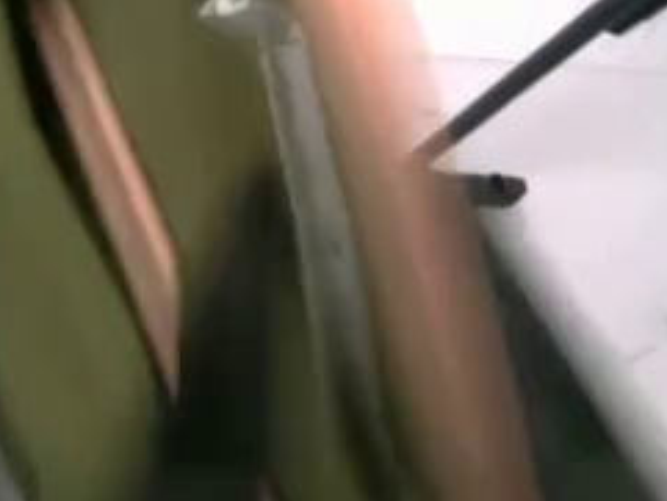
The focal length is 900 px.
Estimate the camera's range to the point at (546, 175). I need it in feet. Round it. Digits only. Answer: 4
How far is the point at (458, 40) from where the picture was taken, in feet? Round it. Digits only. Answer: 4
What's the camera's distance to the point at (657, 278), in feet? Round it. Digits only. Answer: 4
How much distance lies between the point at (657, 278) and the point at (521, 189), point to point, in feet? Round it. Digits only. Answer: 1
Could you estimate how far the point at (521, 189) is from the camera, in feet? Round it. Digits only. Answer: 4
